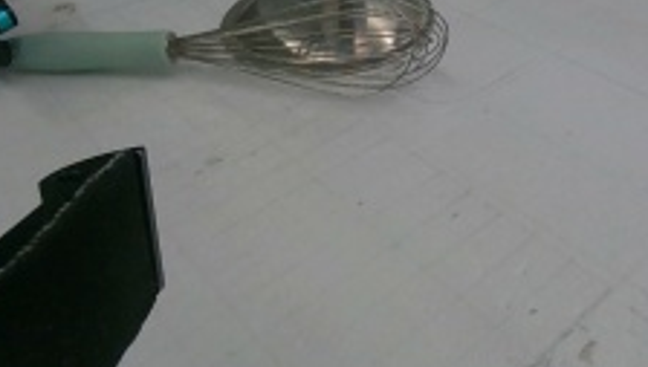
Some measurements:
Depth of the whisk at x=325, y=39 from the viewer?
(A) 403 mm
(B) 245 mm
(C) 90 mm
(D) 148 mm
(A) 403 mm
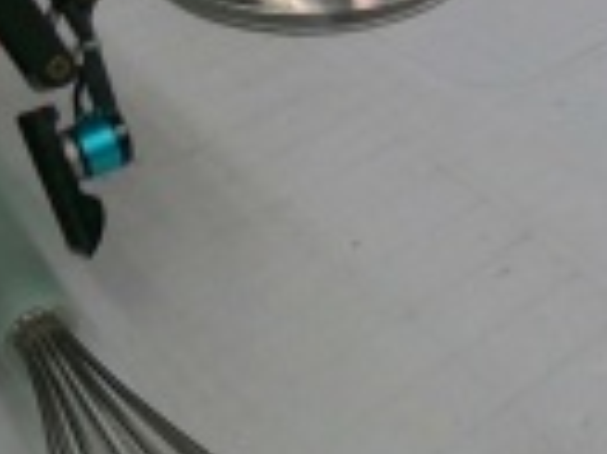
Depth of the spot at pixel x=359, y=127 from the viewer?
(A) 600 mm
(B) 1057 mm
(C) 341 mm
(C) 341 mm
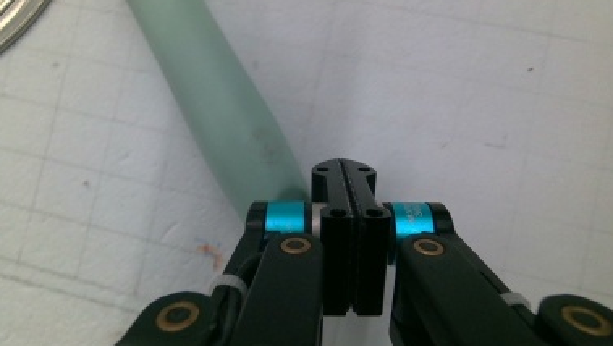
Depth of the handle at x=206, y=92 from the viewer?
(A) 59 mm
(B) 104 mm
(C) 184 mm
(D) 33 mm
(B) 104 mm
